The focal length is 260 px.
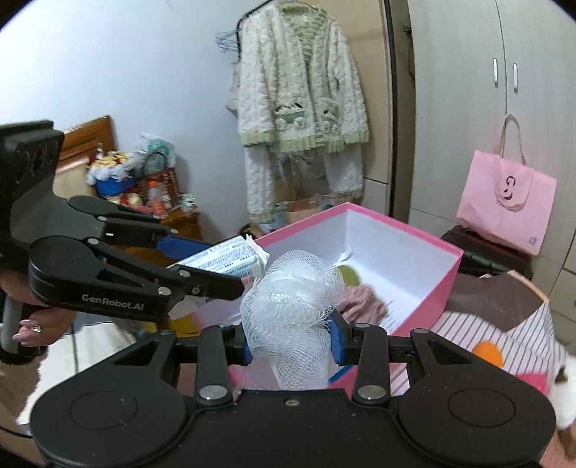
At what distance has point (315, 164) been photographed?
4.670ft

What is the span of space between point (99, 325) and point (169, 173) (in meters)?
0.873

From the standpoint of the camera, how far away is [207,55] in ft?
3.780

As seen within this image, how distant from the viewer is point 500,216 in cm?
64.0

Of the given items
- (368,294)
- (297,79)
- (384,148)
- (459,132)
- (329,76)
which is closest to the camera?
(368,294)

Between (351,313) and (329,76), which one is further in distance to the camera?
(329,76)

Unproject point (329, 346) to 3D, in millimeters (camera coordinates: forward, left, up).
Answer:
(114, -17, -39)

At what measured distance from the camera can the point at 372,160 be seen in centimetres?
119.5

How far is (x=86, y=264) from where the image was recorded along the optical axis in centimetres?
10.8

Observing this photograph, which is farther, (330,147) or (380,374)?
(330,147)

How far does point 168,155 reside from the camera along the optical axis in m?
1.231

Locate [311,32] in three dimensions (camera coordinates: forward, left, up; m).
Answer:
(0.802, -0.085, 0.895)

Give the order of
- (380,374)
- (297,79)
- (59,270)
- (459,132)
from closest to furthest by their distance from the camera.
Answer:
(380,374), (59,270), (459,132), (297,79)

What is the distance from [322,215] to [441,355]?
32.9 centimetres

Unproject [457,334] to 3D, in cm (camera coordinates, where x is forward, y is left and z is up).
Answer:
(31.4, -23.2, -10.7)

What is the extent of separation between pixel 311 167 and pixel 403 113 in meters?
0.602

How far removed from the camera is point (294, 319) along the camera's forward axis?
115 millimetres

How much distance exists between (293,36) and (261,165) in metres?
0.550

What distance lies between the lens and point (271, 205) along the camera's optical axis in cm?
112.6

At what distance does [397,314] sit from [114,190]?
1.245m

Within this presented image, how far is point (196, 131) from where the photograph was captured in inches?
52.68

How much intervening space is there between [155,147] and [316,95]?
81.7 centimetres

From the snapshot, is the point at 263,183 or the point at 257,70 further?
the point at 263,183
